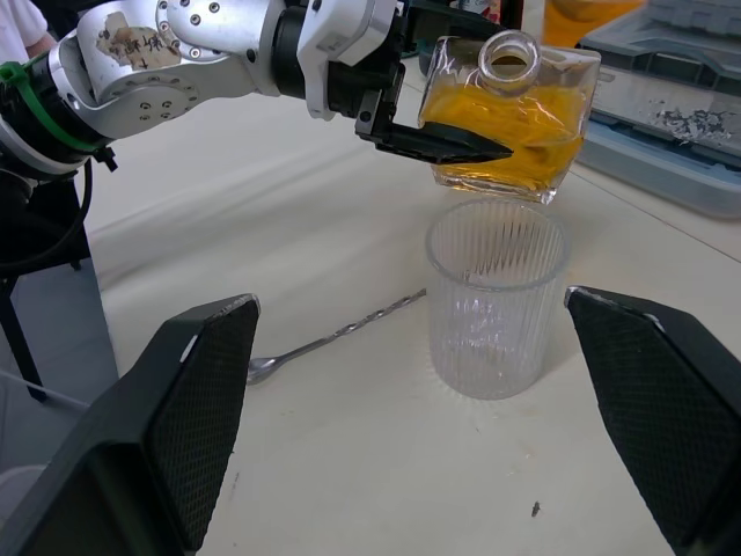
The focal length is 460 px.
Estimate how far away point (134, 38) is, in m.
0.244
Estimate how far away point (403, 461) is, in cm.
23.8
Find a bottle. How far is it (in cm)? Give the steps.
Location: (521, 93)
Endpoints: (424, 95), (585, 131)
Size in the image = √((585 - 424)² + (131 - 95)²) = 165 px
True size ≈ 9.1 cm
Distance from the camera = focal length × true size / size in the image = 460 × 9.1 / 165 = 25.4 cm
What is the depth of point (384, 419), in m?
0.256
